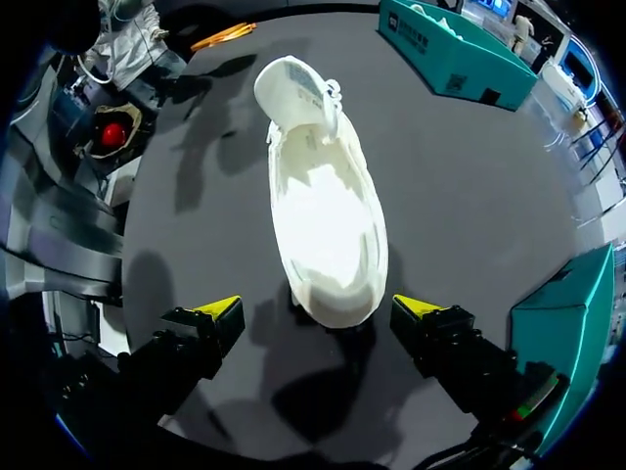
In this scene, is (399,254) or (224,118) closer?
(399,254)

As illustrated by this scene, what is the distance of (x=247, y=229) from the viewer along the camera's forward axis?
0.244 metres

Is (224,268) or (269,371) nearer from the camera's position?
(269,371)

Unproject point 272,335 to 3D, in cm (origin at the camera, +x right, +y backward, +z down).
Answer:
(-4.8, -20.7, 12.2)

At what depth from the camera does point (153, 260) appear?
0.796 ft

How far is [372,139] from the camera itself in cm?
26.8

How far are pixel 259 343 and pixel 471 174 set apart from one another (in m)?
0.370

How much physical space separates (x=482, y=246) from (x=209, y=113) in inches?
19.88

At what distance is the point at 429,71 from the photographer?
28.2cm

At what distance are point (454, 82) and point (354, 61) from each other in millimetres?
214

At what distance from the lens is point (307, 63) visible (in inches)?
13.50

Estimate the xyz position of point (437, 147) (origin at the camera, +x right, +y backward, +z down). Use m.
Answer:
(0.186, -0.258, -0.119)

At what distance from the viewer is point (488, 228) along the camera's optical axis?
0.217 m

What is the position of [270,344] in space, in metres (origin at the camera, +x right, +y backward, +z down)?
(-0.051, -0.204, 0.133)

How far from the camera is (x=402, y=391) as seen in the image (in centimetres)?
17.2

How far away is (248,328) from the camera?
0.210 m

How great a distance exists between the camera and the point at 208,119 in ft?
1.024

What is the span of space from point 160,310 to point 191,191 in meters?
0.185

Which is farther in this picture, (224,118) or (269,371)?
(224,118)

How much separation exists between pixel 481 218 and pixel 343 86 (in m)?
0.313

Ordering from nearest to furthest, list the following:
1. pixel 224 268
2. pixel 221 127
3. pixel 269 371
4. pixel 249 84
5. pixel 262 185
pixel 269 371 → pixel 224 268 → pixel 262 185 → pixel 221 127 → pixel 249 84

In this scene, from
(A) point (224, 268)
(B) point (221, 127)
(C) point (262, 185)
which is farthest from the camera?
(B) point (221, 127)

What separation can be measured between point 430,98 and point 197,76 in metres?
0.567
